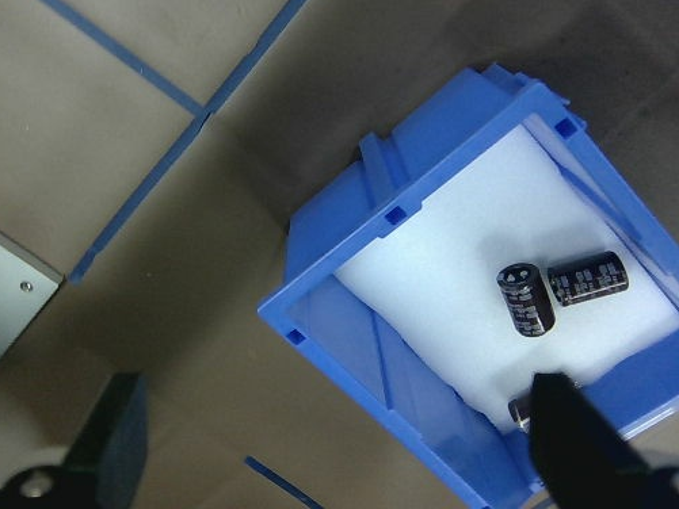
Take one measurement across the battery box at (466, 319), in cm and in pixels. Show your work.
Physical span: about 19.7 cm
Endpoints: (359, 403), (632, 190)
Span in the image = sqrt((632 - 359)^2 + (403 - 190)^2) = 346 px
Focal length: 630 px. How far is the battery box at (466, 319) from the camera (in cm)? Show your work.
Distance from the camera = focal length * physical span / span in the image = 630 * 19.7 / 346 = 35.9 cm
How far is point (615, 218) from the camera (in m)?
0.355
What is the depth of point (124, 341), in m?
0.543
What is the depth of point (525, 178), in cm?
44.6
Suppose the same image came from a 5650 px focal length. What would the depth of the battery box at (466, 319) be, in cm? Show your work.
Distance from the camera = focal length * physical span / span in the image = 5650 * 19.7 / 346 = 321.7 cm
